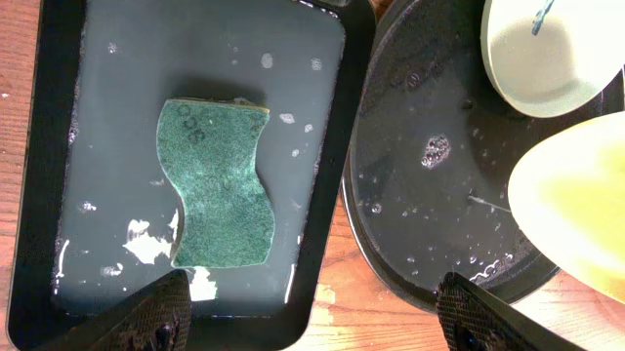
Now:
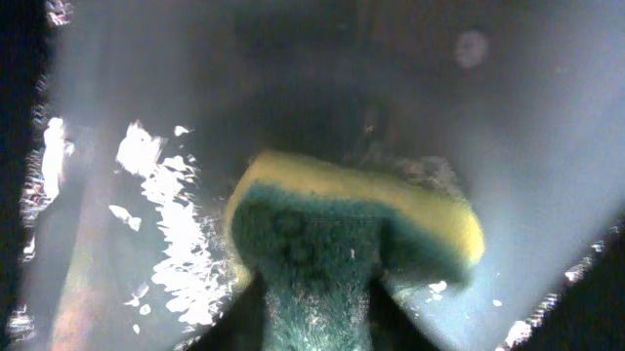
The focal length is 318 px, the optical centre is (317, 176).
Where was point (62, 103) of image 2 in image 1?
[85, 89]
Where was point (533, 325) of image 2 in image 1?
[317, 163]
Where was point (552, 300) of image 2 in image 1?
[319, 148]
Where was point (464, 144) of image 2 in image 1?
[248, 82]
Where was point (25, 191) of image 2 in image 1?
[69, 129]
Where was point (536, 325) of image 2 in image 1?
[318, 162]
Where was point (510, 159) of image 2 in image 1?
[268, 85]
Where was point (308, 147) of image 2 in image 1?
[186, 92]
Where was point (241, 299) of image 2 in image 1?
on the gripper
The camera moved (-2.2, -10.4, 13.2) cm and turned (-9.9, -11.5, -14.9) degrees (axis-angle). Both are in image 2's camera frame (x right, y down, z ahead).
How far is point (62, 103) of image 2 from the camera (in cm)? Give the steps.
Same point in image 1: (85, 89)
Lens distortion: small
Without the rotation = (85, 89) rotated by (9.9, 11.5, 14.9) degrees = (192, -8)
Shift in x = 192 - 62 = 130 px
Pixels from centre = 192 - 317 = -125 px
Depth = (focal length * move right - pixels from centre * move ahead) / shift = (318 * (-2.2) - (-125) * 13.2) / 130 = (-699.6 - (-1650)) / 130 = 950.4 / 130 = 7.3 cm
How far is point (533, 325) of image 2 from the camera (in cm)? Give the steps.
Same point in image 1: (317, 163)
Lens distortion: small
Without the rotation = (317, 163) rotated by (9.9, 11.5, 14.9) degrees = (393, 116)
Shift in y = 116 - 325 = -209 px
Pixels from centre = 116 - 176 = -60 px
Depth = (focal length * move down - pixels from centre * move ahead) / shift = (318 * (-10.4) - (-60) * 13.2) / (-209) = (-3307.2 - (-792)) / (-209) = -2515.2 / (-209) = 12.0 cm
